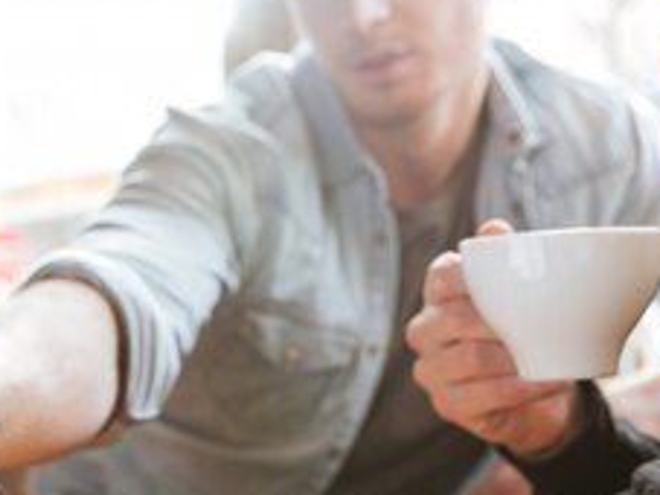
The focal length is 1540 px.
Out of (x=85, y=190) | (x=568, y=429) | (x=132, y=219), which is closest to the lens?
(x=568, y=429)

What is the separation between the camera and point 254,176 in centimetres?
189

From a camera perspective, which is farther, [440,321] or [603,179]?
[603,179]

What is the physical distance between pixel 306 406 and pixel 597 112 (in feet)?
1.72

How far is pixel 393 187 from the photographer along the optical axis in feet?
6.63

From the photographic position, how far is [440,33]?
1997mm

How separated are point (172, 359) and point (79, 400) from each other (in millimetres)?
160

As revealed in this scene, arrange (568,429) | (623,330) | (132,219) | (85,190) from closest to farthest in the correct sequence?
(623,330) < (568,429) < (132,219) < (85,190)

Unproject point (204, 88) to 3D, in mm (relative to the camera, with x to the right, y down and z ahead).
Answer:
(-242, -305, 2982)

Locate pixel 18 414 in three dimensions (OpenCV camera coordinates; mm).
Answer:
(-258, 138, 1259)

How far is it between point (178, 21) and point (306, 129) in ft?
3.73

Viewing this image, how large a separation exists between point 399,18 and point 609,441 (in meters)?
0.86

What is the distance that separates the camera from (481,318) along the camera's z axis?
1108 mm

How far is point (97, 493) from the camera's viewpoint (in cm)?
205

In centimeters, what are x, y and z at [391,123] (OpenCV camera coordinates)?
(8, -16, 201)

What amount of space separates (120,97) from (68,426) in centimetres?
193

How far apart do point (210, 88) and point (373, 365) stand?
1.19 m

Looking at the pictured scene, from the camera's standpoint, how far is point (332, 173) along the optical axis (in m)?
1.95

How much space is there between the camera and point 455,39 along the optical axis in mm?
2010

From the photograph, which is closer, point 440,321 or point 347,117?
point 440,321

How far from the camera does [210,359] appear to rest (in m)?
1.97

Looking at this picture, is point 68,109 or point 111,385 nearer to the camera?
point 111,385

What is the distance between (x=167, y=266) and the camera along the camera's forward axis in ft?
5.29
